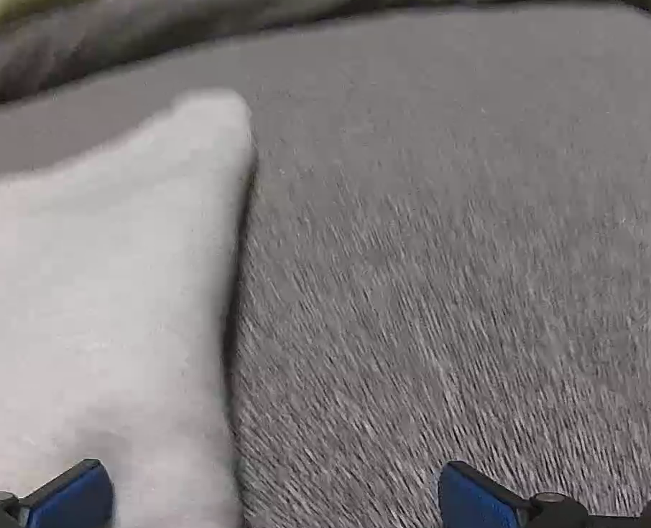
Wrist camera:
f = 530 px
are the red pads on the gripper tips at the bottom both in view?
both pads are in view, but they're blue, not red.
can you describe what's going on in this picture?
a soft white thing, like a cushion or folded cloth, sits on the left over a fuzzy grey fabric surface. some darker, blurry material runs along the top edge. two blue and black gripper tips poke in at the bottom.
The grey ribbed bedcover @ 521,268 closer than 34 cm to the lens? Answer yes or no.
yes
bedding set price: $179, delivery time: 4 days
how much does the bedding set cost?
the bedding set costs $179.
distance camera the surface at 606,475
16.3 cm
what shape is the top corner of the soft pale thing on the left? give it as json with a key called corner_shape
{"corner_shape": "rounded"}
